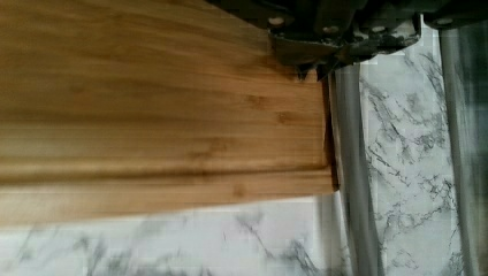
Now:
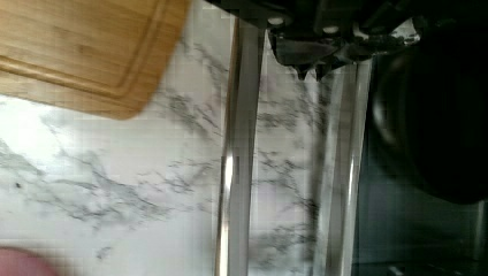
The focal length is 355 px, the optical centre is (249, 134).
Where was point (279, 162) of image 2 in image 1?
[439, 186]
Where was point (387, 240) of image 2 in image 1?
out of view
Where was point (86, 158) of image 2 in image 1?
[289, 251]
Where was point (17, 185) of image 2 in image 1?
out of view
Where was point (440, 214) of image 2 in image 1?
out of view
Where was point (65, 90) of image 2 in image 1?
[276, 177]
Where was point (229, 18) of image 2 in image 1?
hidden
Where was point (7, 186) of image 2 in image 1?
out of view
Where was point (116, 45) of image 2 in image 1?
[312, 101]
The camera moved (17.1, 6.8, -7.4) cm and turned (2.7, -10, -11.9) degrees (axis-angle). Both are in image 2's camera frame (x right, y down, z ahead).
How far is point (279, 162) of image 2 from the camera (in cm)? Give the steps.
Match in image 1: (439, 186)
Lens distortion: small
Corrected for the turn = (439, 186) rotated by (-2.7, 10, 11.9) degrees = (511, 261)
Shift in x = 511 - 279 = 232 px
Pixels from centre = 511 - 249 = 262 px
Depth = (focal length * move right - pixels from centre * move ahead) / shift = (355 * 17.1 - 262 * (-7.4)) / 232 = (6070.5 - (-1938.8)) / 232 = 8009.3 / 232 = 34.5 cm
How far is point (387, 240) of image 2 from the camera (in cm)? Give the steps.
Match in image 1: out of view, so can't triangulate
Depth: about 35.3 cm
